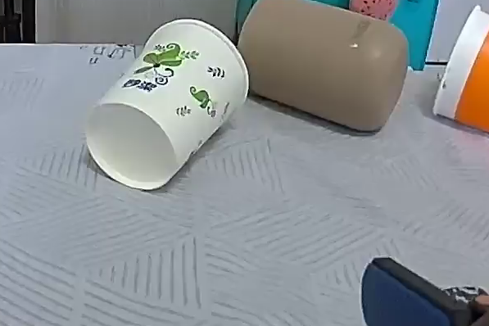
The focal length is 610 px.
1. To move the view from the white paper cup at pixel (186, 82) over to the brown cup at pixel (332, 63), should the frame pan right or left? Return JSON.
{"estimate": "right"}
2. If I poke the left side of the brown cup at pixel (332, 63), as seen in the image, does it move closer to the white paper cup at pixel (186, 82)? Return JSON.
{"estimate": "no"}
